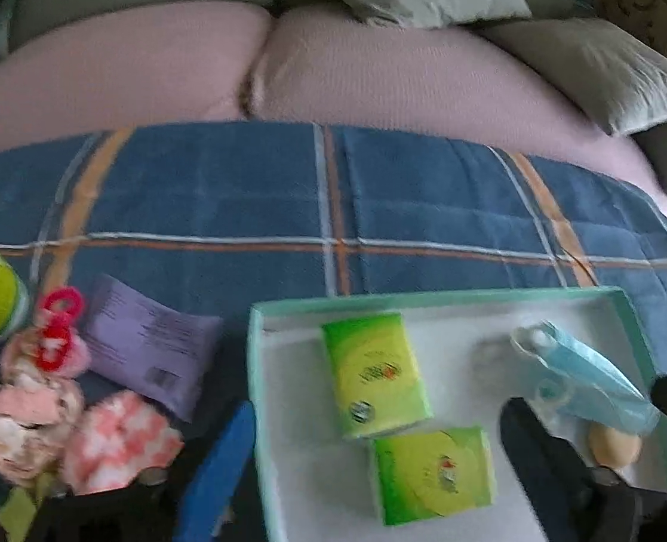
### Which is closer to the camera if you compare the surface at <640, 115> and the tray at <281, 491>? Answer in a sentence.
The tray at <281, 491> is closer to the camera.

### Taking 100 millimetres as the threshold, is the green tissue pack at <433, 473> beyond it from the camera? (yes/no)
Yes

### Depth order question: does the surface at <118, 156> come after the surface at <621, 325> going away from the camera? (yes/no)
Yes

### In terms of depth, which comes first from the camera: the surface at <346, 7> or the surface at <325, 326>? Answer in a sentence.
The surface at <325, 326> is in front.

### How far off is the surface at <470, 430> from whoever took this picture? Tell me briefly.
Around 170 millimetres.

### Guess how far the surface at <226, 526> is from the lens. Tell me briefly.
Roughly 149 millimetres from the viewpoint.

